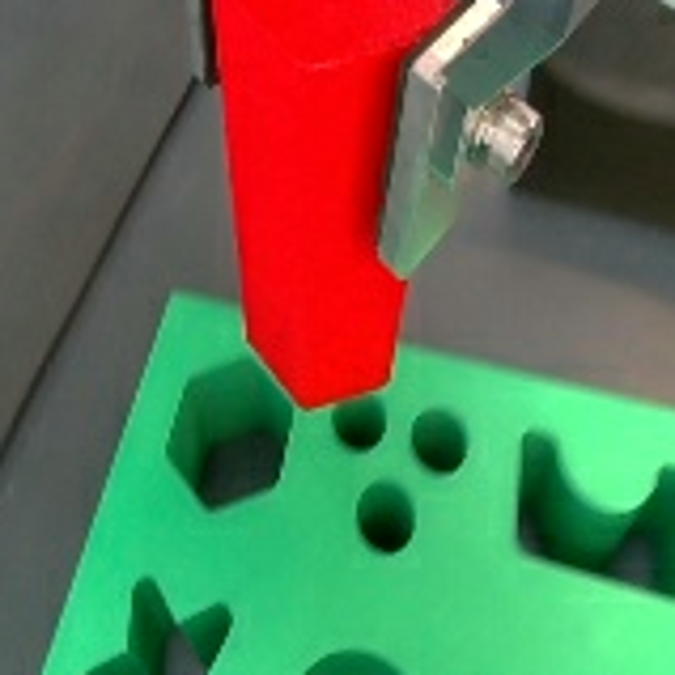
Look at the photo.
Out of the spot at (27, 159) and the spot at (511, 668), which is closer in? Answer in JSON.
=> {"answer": "spot at (511, 668)"}
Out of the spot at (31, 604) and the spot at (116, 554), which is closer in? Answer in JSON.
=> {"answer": "spot at (116, 554)"}
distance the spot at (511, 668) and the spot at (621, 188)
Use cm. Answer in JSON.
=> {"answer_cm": 21.1}
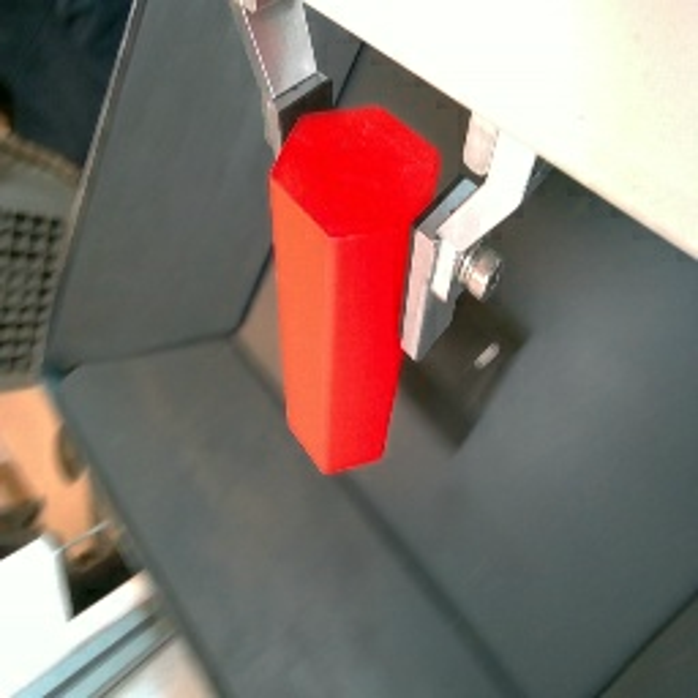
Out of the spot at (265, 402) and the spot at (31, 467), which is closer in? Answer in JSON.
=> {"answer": "spot at (265, 402)"}
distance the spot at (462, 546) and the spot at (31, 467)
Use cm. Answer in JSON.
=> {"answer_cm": 214.0}
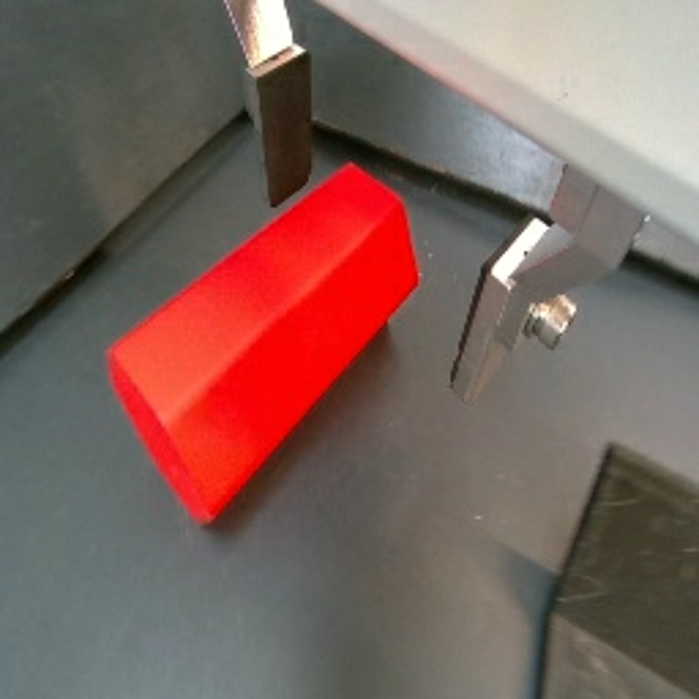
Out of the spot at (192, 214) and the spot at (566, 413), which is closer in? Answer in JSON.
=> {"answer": "spot at (566, 413)"}
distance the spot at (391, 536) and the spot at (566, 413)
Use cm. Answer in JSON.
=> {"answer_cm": 8.3}
